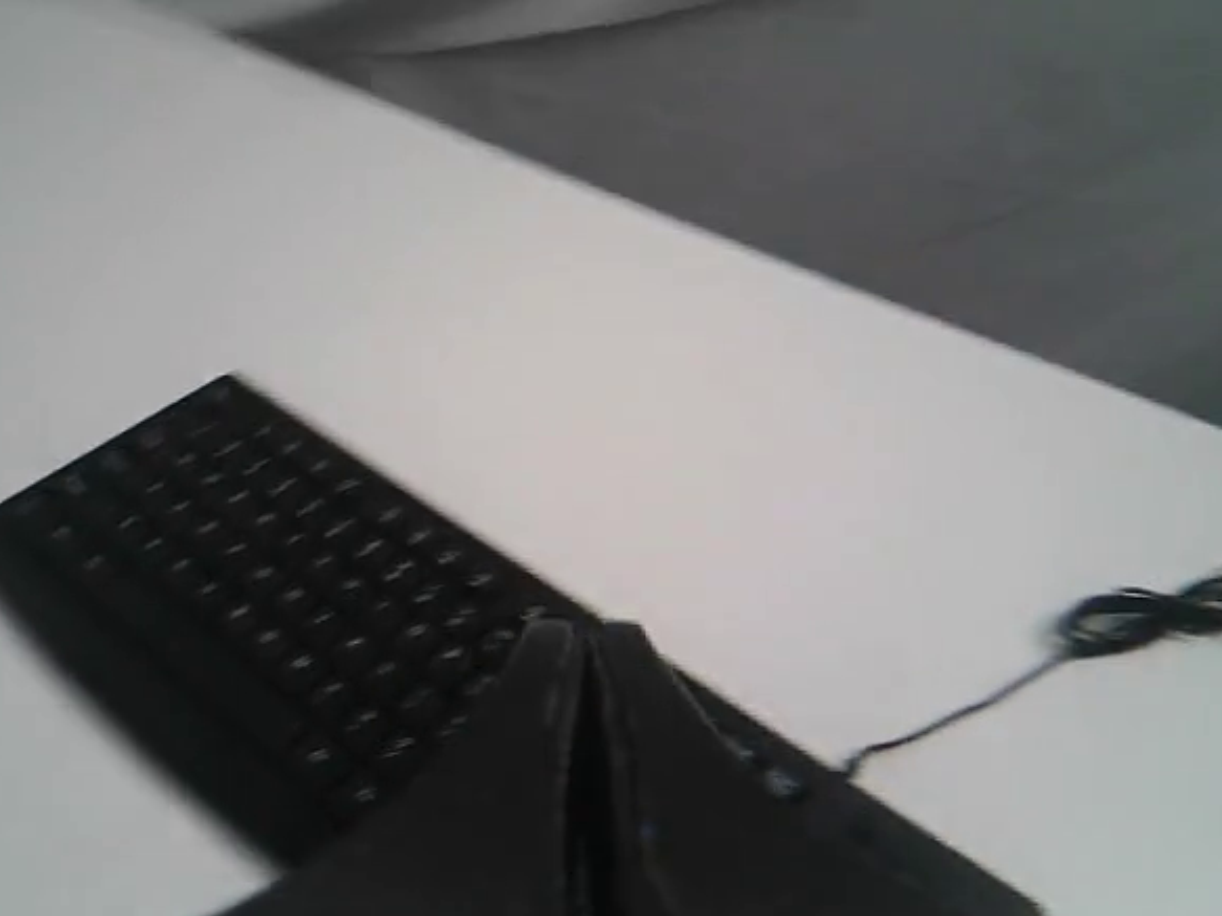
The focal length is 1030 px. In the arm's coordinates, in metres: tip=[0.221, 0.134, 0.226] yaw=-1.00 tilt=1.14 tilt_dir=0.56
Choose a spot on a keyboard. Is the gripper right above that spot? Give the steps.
Keyboard: at (290, 629)
Going straight down, the gripper lands: below the picture
Error right in the picture ≈ -0.099 m
Error up in the picture ≈ 0.180 m
Picture right, in the arm's axes = (cos(yaw), sin(yaw)) = (cos(-1.00), sin(-1.00)) = (0.540, -0.841)
Picture up, in the arm's axes = (-sin(yaw), cos(yaw)) = (0.841, 0.540)
Move = error right * picture right + error up * picture up = -0.099 * (0.540, -0.841) + 0.180 * (0.841, 0.540) = (0.098, 0.180) m
Target = tip + move = (0.221, 0.134) + (0.098, 0.180) = (0.319, 0.314) m
Length of the move = sqrt(0.098^2 + 0.180^2) = 0.205 m
Lined up (within 0.02 m)? 0.205 >= 0.02, so no
